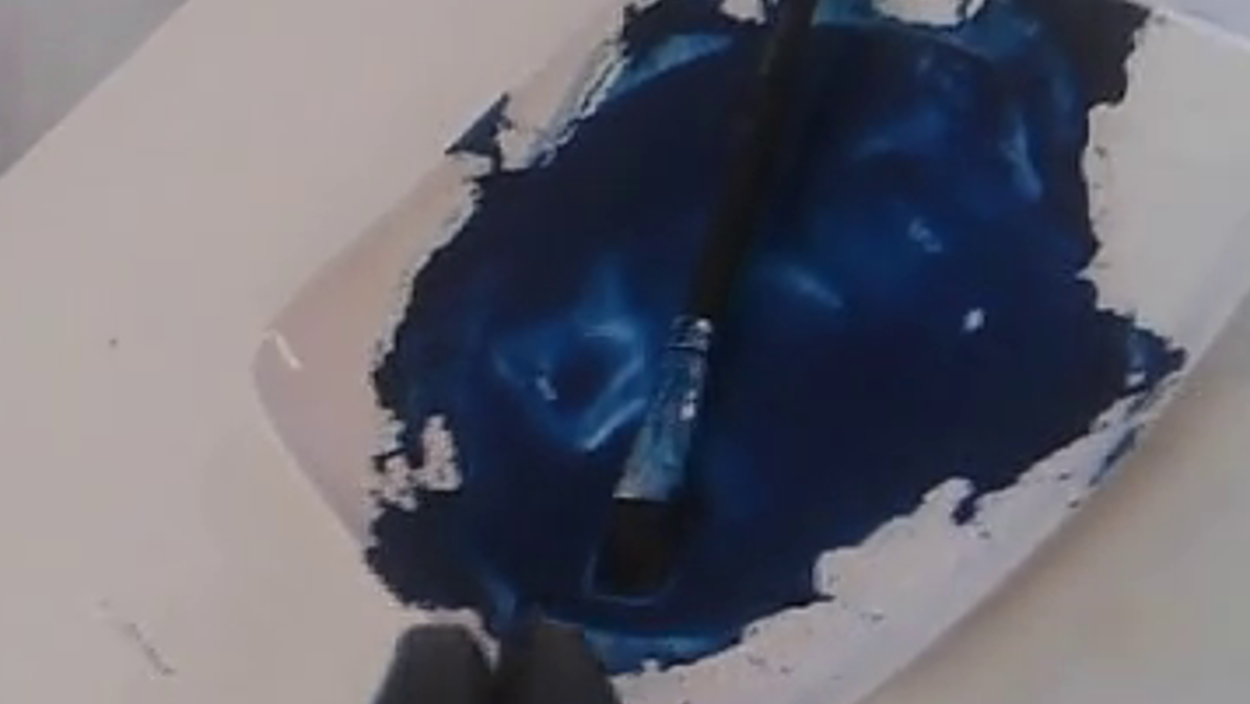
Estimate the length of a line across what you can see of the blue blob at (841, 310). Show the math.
Actual size ≈ 19.4 cm
Edge pixels: (382, 353), (1089, 287)
Size in the image = sqrt((1089 - 382)^2 + (353 - 287)^2) = 710 px
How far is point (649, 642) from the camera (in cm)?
40.3
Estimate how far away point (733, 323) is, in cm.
45.1
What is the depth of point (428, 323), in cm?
49.9
